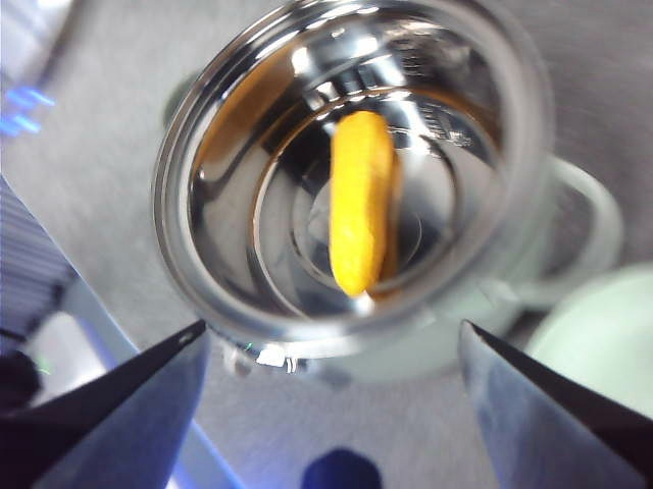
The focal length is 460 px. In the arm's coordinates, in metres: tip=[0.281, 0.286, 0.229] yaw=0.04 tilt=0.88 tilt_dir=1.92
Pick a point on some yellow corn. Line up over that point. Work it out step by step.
Yellow corn: at (359, 214)
Going straight down, the gripper lands at: (438, 412)
Gap right in the image ≈ -0.027 m
Gap up in the image ≈ 0.110 m
Image right, in the arm's axes = (cos(yaw), sin(yaw)) = (cos(0.04), sin(0.04)) = (0.999, 0.040)
Image up, in the arm's axes = (-sin(yaw), cos(yaw)) = (-0.040, 0.999)
Move = gap right * image right + gap up * image up = -0.027 * (0.999, 0.040) + 0.110 * (-0.040, 0.999) = (-0.031, 0.109) m
New position = tip + move = (0.281, 0.286) + (-0.031, 0.109) = (0.250, 0.395) m
Length of the move = sqrt((-0.031)^2 + 0.109^2) = 0.113 m
Already lined up (within 0.02 m)? 0.113 >= 0.02, so no
